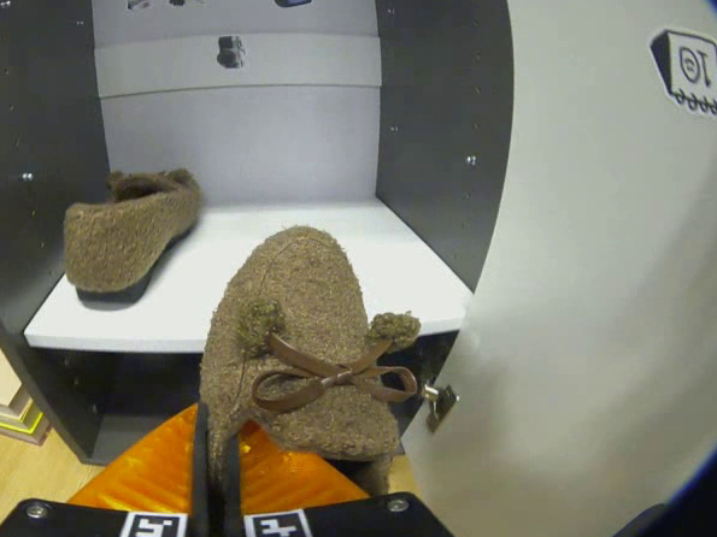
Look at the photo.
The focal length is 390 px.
[request] how far away is the hinge fitting near (439, 402) from the camera in this shot
In cm, please. Don't use digits.
[reply] Thirty-three centimetres
[request] Range to the white shelf near (190, 291)? In cm, please. Don't use digits.
[reply] Twenty-eight centimetres
[request] Determine whether the surface at (7, 184) is positioned farther from the camera than the surface at (391, 288).
[reply] No
[request] I want to know how far the white shelf near (190, 291) is from the hinge fitting near (439, 402). In cm, please. Don't use digits.
[reply] Twenty-four centimetres
[request] Do you think the surface at (127, 435) or the surface at (364, 43) is closer to the camera?
[reply] The surface at (127, 435)
[request] Find the real distance, not the image one, between the surface at (350, 83) and the surface at (364, 43). In cm, please. Don't use digits.
[reply] Six centimetres
[request] Tell me the distance from the viewpoint to the surface at (350, 83). In cm, please. Don't use digits.
[reply] Forty-four centimetres
[request] Give me the depth of the surface at (152, 310). In cm, please. Don't use digits.
[reply] Twenty-five centimetres
